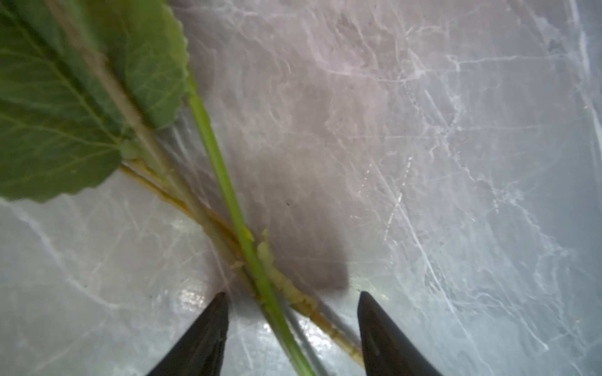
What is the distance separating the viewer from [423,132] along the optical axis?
0.341 ft

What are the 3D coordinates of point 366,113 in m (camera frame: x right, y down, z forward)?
(0.035, -0.031, 0.100)

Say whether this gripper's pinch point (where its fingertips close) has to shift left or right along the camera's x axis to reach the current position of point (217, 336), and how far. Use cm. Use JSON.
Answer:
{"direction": "left", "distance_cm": 2.7}

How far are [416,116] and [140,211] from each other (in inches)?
5.26

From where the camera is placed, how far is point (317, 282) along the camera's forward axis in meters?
0.10

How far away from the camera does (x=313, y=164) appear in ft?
0.32

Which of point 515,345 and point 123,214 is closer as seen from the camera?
point 123,214

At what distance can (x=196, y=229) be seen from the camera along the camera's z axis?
0.308ft

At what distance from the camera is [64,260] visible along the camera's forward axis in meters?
0.09

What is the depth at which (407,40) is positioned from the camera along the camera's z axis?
10.0 centimetres

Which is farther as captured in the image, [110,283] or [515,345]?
[515,345]

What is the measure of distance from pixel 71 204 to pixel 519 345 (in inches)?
9.30

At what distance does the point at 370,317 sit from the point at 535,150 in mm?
123

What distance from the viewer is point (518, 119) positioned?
0.361ft

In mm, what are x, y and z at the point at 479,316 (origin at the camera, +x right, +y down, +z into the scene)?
(103, 68, 116)

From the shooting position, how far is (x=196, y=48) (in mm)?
89

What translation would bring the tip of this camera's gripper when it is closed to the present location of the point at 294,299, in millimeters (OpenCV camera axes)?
(1, 1, 7)

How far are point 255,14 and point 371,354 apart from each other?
0.456 ft

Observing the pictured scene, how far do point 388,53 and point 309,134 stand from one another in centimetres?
5.2

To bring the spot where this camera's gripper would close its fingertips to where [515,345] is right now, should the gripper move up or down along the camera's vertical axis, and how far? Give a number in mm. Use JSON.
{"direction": "down", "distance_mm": 35}

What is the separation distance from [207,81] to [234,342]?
0.11m

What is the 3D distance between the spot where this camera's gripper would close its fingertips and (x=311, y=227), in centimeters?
3.3

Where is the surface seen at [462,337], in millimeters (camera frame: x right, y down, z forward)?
(93, 79, 115)

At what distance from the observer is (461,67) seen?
0.10 meters
